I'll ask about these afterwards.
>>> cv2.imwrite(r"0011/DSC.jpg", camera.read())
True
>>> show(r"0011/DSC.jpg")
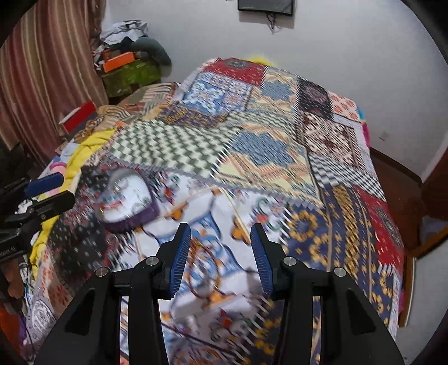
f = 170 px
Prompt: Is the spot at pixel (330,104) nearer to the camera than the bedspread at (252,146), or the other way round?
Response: bedspread at (252,146)

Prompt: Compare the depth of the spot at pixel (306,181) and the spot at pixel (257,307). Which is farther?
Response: spot at pixel (306,181)

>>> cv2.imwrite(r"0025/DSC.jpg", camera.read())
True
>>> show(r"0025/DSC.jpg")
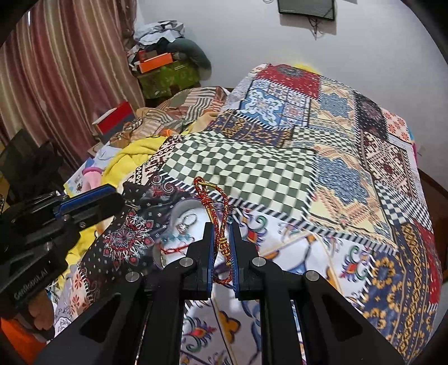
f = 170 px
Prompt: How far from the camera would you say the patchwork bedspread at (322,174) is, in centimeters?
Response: 23.7

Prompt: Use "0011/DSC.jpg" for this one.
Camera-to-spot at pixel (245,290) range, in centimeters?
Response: 17.2

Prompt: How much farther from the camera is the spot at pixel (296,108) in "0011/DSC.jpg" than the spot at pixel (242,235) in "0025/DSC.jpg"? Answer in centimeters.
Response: 29.2

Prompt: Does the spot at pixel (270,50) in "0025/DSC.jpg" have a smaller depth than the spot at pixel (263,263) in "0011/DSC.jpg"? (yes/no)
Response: no

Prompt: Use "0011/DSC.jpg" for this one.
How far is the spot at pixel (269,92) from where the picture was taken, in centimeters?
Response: 54.5

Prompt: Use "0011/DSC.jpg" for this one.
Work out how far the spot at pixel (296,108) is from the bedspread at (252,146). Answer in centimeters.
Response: 33.7

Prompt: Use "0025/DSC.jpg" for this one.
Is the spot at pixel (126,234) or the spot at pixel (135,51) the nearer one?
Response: spot at pixel (126,234)

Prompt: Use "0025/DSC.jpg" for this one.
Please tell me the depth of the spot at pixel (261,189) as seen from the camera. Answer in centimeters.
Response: 22.6

